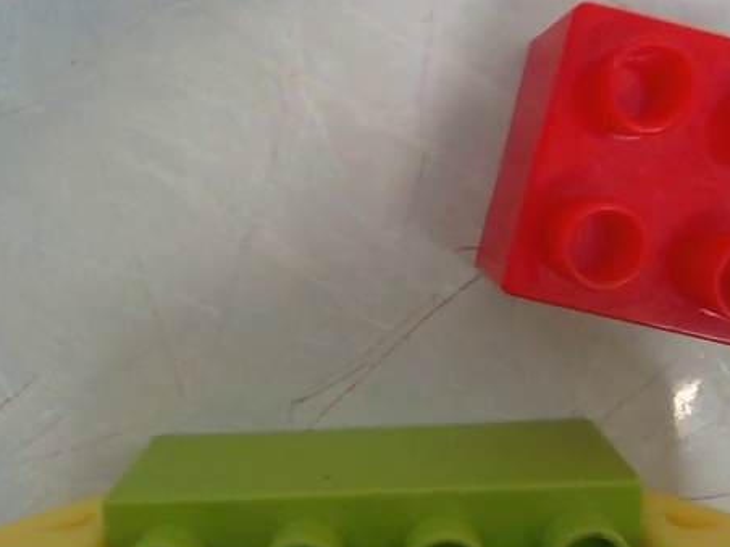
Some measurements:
What's the range from the camera to the spot at column 57, row 544 in centimetres?

7.2 centimetres.

Quick one: depth of the green brick at column 373, row 531 in centimetres?

7.3 centimetres.

How much distance separates the camera from the spot at column 257, row 501 in centimetres?

7.3 centimetres.

Estimate how far from the lens the red square brick at column 667, row 194 is. Give it in centimetres.

6.7 centimetres.

Tell me how far into the scene the spot at column 409, row 239 sits, measured from the camera. Give it in centimetres.

8.7 centimetres.

How far is it from the green brick at column 373, row 531 over to the red square brick at column 667, row 194 in centimetres?

5.0 centimetres.

what is distance of the spot at column 706, row 150 to the camera
Give it in centimetres.

6.6 centimetres.

